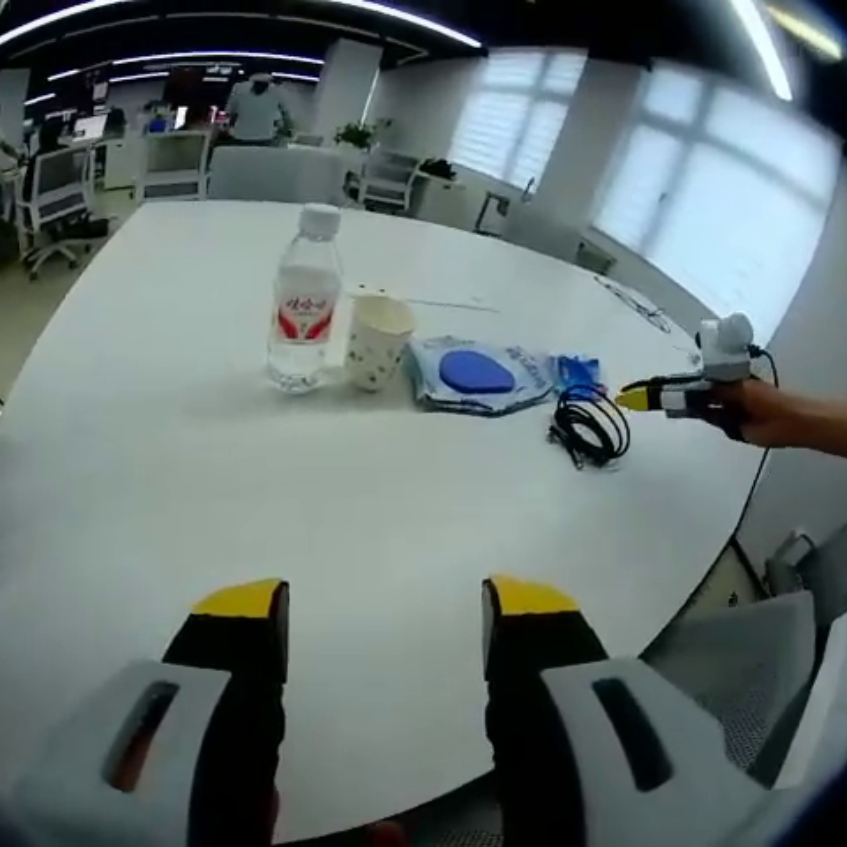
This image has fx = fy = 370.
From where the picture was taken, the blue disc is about 447 mm away.
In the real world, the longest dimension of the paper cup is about 100 mm.
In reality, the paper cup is 51 mm wide.
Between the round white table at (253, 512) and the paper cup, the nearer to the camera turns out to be the round white table.
